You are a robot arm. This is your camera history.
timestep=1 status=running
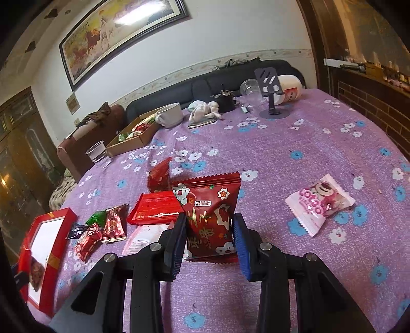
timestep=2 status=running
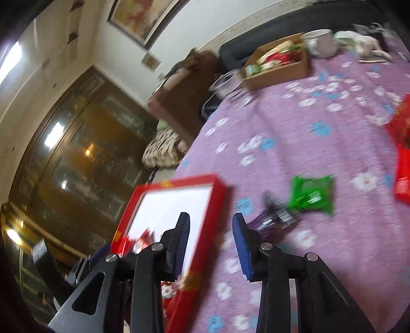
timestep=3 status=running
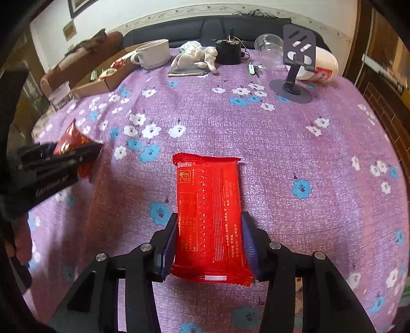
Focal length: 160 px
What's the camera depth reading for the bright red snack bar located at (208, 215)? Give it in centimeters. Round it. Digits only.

11

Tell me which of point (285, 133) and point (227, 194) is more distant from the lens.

point (285, 133)

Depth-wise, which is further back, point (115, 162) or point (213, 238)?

point (115, 162)

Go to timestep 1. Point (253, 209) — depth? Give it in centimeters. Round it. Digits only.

17

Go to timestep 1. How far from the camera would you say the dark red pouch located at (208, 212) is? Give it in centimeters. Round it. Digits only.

10

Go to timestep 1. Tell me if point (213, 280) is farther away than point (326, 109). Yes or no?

no

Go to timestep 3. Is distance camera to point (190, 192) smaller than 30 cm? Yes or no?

yes

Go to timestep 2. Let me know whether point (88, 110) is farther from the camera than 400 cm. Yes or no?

no

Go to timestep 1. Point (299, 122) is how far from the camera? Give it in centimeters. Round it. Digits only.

29

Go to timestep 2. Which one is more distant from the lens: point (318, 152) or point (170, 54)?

point (170, 54)

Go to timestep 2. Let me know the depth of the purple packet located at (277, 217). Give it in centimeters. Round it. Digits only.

13

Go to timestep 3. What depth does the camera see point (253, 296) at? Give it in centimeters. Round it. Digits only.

9

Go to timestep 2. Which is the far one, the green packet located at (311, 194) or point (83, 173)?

point (83, 173)

